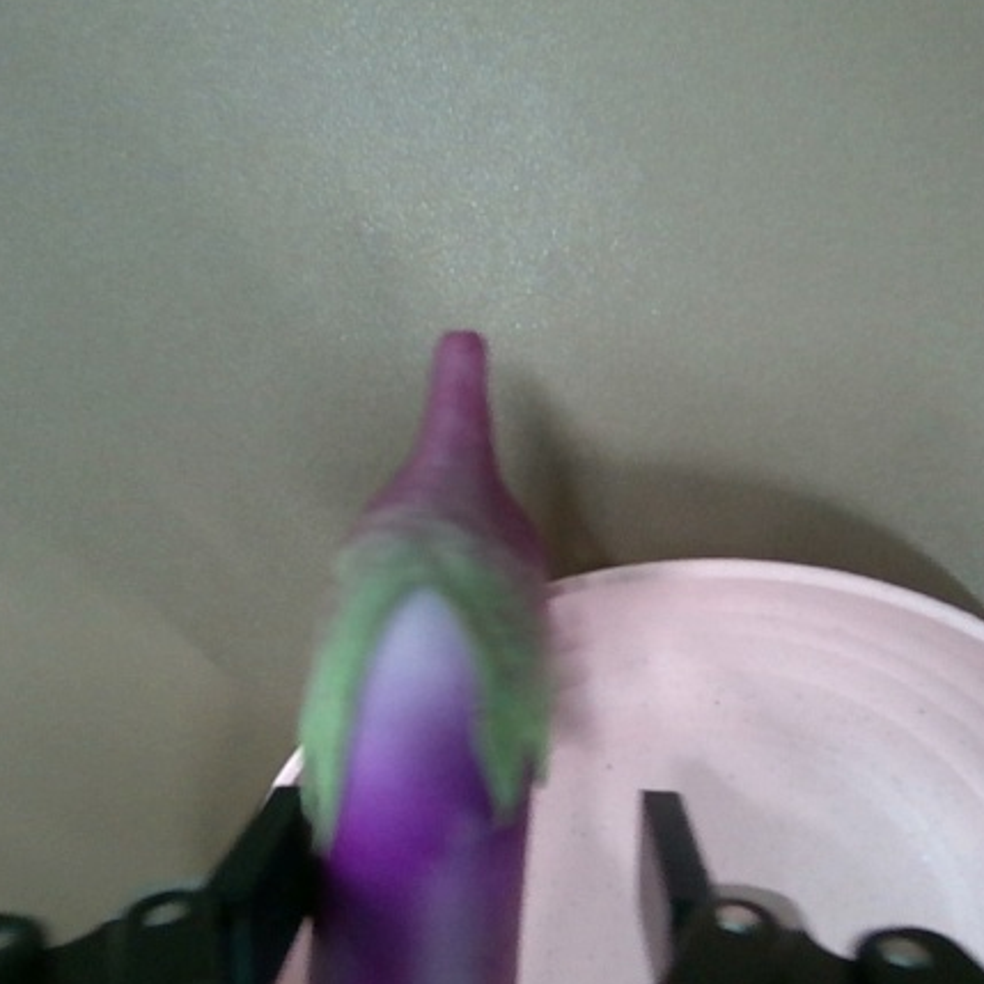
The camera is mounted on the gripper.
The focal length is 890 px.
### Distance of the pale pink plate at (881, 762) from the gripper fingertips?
3.3 inches

